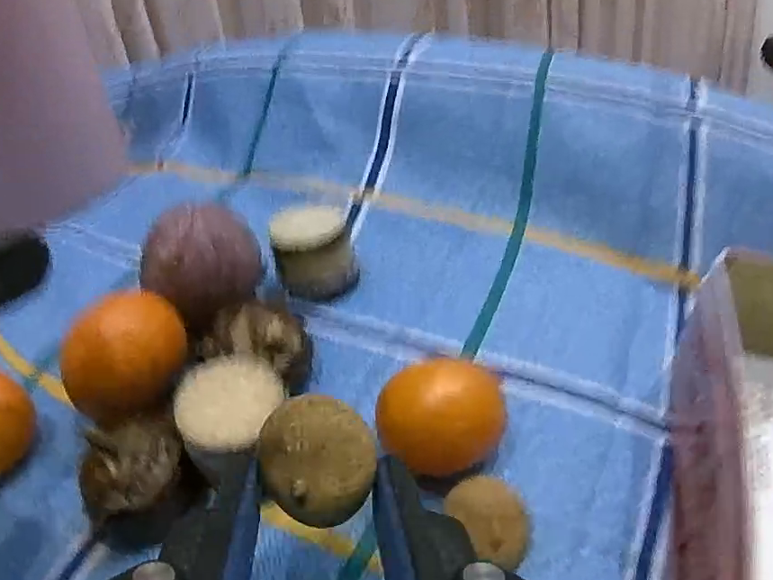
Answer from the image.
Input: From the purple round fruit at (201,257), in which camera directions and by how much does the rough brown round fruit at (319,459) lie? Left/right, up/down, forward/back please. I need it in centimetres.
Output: 4.0 cm to the right, 5.1 cm down, 8.1 cm back
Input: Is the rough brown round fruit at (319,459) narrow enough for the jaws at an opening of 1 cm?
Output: Nope
